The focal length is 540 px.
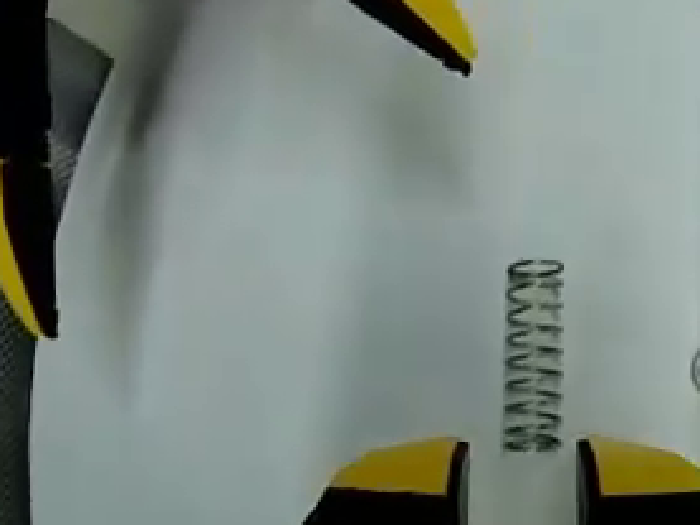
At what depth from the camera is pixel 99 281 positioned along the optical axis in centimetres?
18.1

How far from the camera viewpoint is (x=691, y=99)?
138mm

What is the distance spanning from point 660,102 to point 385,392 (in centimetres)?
12.2

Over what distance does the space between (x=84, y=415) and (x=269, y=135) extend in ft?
0.390

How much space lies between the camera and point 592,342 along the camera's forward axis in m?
0.131

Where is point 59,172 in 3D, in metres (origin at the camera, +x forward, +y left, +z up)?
(0.201, 0.126, 0.033)

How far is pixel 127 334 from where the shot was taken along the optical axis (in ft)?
0.564

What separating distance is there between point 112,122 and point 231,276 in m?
0.091

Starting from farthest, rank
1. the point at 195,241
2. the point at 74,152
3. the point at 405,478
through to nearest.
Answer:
the point at 74,152
the point at 195,241
the point at 405,478

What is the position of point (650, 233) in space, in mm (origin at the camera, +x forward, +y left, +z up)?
(133, -83, 7)

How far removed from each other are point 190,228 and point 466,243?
0.091 meters

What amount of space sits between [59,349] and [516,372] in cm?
16.2

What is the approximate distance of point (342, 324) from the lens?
152mm

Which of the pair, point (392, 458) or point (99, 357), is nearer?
point (392, 458)

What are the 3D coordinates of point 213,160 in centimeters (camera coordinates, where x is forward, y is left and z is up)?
(17.9, 4.8, 3.3)

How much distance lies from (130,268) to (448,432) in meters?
0.118

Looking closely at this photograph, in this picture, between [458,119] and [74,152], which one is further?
[74,152]

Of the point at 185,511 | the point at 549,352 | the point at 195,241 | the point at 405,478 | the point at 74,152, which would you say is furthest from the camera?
the point at 74,152

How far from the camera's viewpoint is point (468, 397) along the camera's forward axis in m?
0.137

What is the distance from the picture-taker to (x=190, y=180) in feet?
0.588

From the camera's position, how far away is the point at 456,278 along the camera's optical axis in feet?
0.479

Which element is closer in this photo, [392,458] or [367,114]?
[392,458]

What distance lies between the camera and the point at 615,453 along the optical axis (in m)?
0.090
